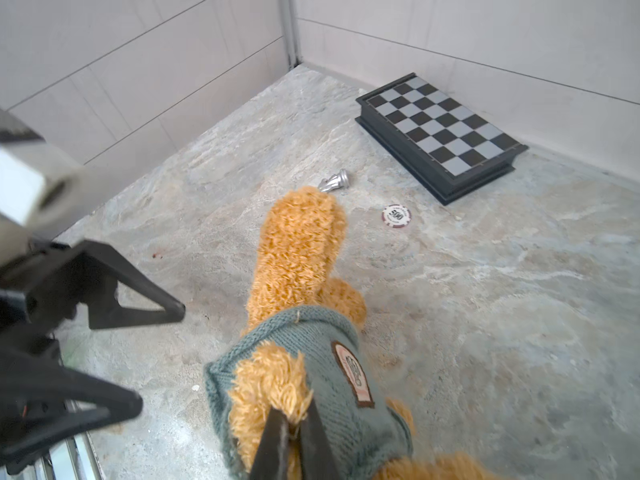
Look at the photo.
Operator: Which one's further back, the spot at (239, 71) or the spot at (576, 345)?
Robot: The spot at (239, 71)
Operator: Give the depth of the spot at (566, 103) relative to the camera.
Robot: 17.6 inches
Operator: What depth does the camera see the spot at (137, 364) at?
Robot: 12.8 inches
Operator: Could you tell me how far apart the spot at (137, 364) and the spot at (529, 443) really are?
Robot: 17.6 inches
